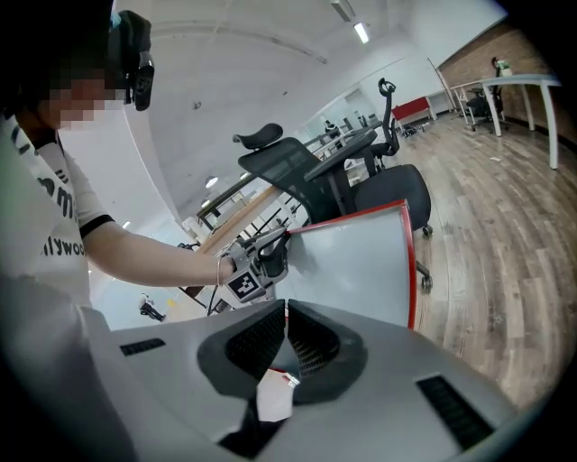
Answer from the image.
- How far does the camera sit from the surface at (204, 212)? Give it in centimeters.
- 126 cm.
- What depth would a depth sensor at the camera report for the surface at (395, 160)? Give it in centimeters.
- 178 cm.
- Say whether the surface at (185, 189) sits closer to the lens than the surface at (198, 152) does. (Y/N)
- N.
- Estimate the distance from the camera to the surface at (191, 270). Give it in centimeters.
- 23 cm.
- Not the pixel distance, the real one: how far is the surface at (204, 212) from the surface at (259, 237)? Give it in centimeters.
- 125 cm.
